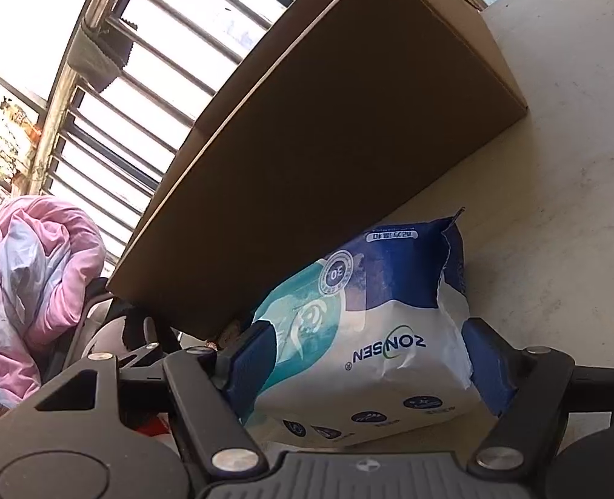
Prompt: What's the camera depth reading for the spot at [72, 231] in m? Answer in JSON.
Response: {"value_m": 0.725}

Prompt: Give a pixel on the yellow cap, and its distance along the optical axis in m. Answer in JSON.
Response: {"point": null, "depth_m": null}

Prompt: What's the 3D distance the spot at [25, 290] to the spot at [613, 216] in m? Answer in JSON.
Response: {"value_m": 0.713}

